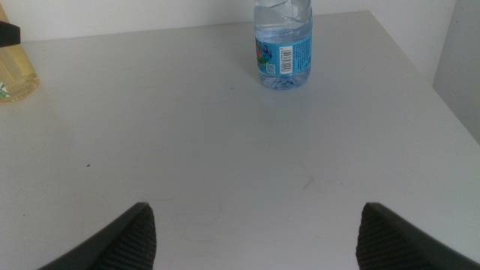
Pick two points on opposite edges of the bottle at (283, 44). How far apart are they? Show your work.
Real span ≈ 6.2 cm
Endpoints: (256, 44), (311, 44)
Span in pixels = 311 − 256 = 55 px
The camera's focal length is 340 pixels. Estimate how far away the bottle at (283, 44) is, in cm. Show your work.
Distance from the camera = focal length × real span ÷ span in pixels = 340 × 6.2 ÷ 55 = 38.3 cm
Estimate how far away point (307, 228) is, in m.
0.262
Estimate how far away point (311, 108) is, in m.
0.381
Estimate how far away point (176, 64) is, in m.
0.505
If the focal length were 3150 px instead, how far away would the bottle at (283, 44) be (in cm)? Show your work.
Distance from the camera = focal length × real span ÷ span in pixels = 3150 × 6.2 ÷ 55 = 355.1 cm
